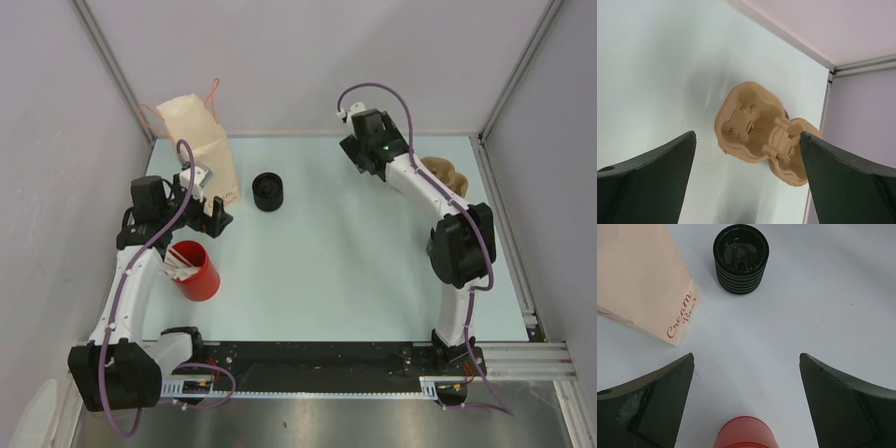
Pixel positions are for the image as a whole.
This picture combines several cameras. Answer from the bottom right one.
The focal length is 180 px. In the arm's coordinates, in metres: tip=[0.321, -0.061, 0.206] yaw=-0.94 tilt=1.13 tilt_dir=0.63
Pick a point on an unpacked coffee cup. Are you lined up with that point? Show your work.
Unpacked coffee cup: pixel (740, 259)
Where the gripper would land if it went straight down: (747, 372)
Offset right in the picture ≈ -0.011 m
Offset up in the picture ≈ 0.181 m
Picture right, in the arm's axes = (cos(yaw), sin(yaw)) = (cos(-0.94), sin(-0.94)) = (0.590, -0.808)
Picture up, in the arm's axes = (-sin(yaw), cos(yaw)) = (0.808, 0.590)
Move = offset right · picture right + offset up · picture up = -0.011 · (0.590, -0.808) + 0.181 · (0.808, 0.590) = (0.140, 0.116) m
Target = tip + move = (0.321, -0.061) + (0.140, 0.116) = (0.461, 0.055) m
Length of the move = √(0.140² + 0.116²) = 0.182 m
Lined up (within 0.02 m)? 0.182 ≥ 0.02, so no
